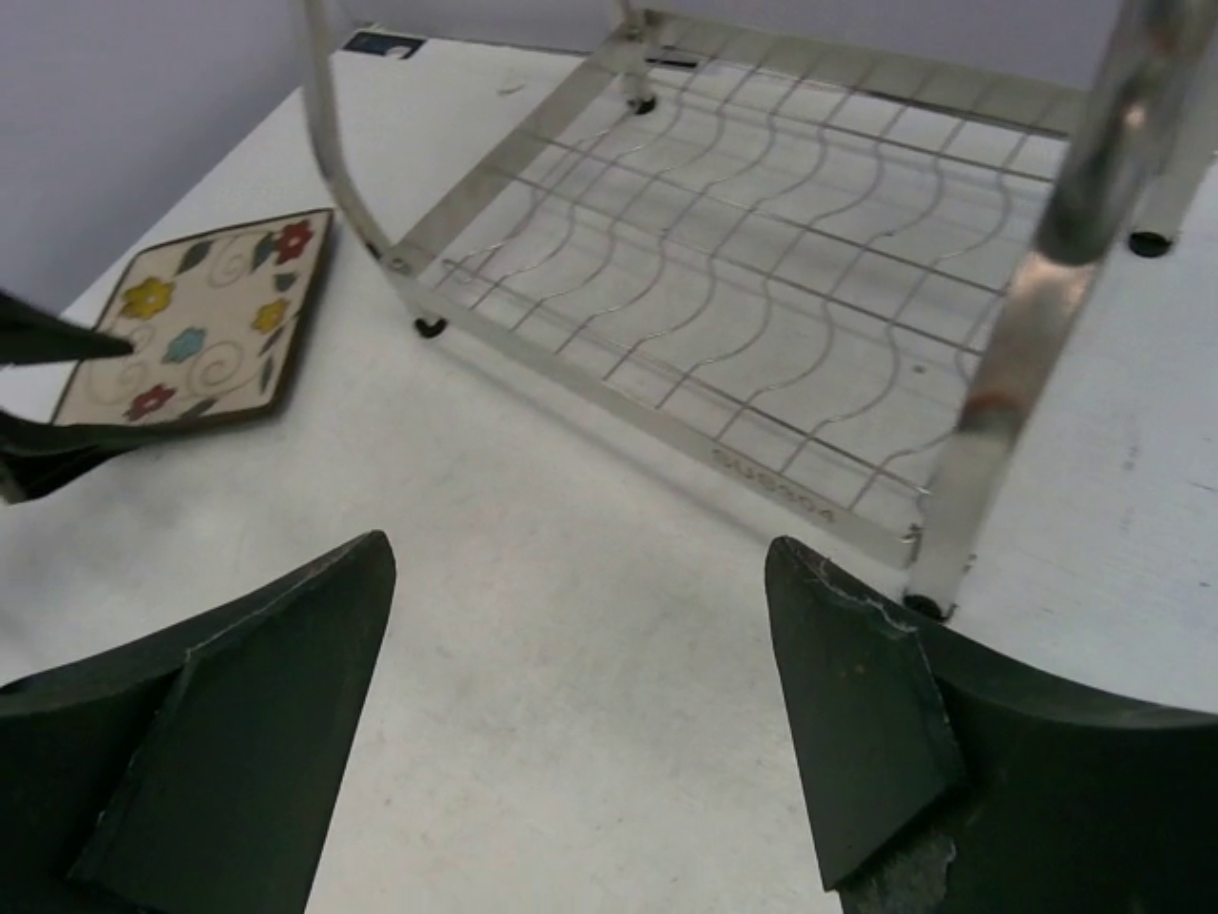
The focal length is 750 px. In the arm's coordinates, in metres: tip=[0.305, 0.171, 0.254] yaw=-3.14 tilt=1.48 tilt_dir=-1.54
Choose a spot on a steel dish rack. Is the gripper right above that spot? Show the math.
Steel dish rack: pixel (813, 258)
Going straight down, the gripper lands at: (728, 781)
Error right in the image ≈ 0.082 m
Error up in the image ≈ 0.313 m
Image right, in the arm's axes = (cos(yaw), sin(yaw)) = (cos(-3.14), sin(-3.14)) = (-1.000, -0.002)
Image up, in the arm's axes = (-sin(yaw), cos(yaw)) = (0.002, -1.000)
Move = error right × image right + error up × image up = 0.082 × (-1.000, -0.002) + 0.313 × (0.002, -1.000) = (-0.081, -0.313) m
New position = tip + move = (0.305, 0.171) + (-0.081, -0.313) = (0.224, -0.142) m
Length of the move = √((-0.081)² + (-0.313)²) = 0.323 m
Lined up (within 0.02 m)? 0.323 ≥ 0.02, so no
